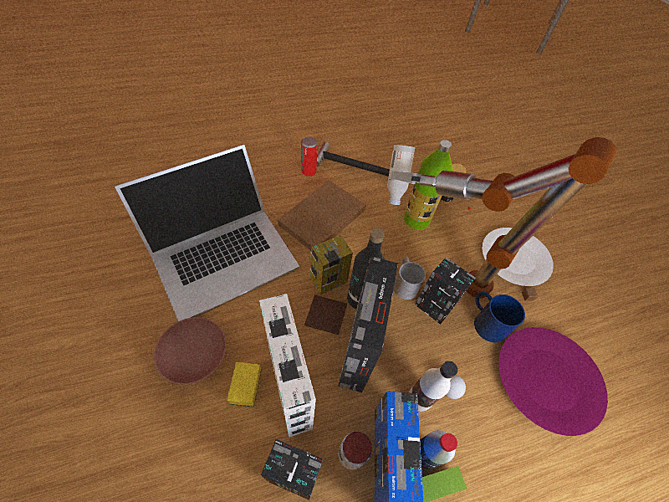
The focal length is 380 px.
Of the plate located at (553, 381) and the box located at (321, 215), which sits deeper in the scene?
The box
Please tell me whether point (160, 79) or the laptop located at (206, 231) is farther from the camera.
Point (160, 79)
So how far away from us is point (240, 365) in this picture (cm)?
90.4 cm
